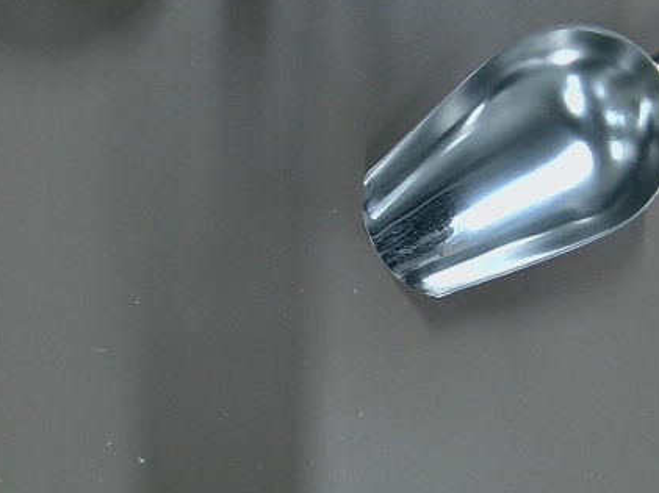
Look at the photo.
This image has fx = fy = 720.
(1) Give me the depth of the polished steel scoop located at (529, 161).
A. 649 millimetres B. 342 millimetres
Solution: B.
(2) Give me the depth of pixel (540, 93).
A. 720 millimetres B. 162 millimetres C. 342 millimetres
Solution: C.
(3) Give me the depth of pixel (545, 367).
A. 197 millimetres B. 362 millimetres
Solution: B.
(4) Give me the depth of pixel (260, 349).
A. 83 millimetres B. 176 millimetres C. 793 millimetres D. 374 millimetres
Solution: D.
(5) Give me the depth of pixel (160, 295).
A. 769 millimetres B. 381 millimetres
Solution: B.
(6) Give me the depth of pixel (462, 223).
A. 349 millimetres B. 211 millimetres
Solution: A.
